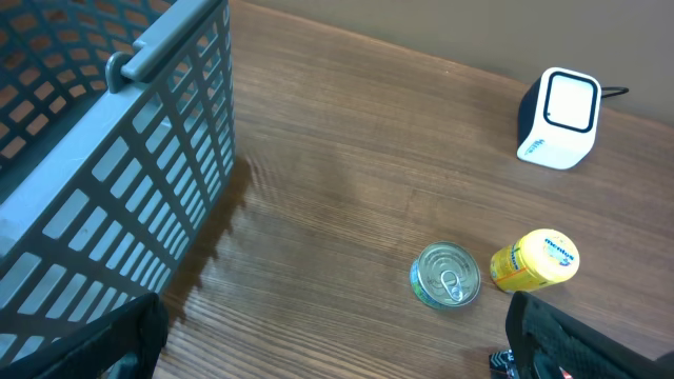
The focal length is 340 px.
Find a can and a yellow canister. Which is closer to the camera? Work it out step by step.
Can: at (445, 272), depth ≈ 39.4 cm
Yellow canister: at (534, 263), depth ≈ 35.2 cm
Compare the depths: 35.2 < 39.4
Closer to the camera: yellow canister
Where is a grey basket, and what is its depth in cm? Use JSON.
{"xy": [118, 152], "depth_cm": 19.2}
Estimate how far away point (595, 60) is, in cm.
55.3
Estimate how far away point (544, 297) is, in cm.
42.5
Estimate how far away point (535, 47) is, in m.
0.56
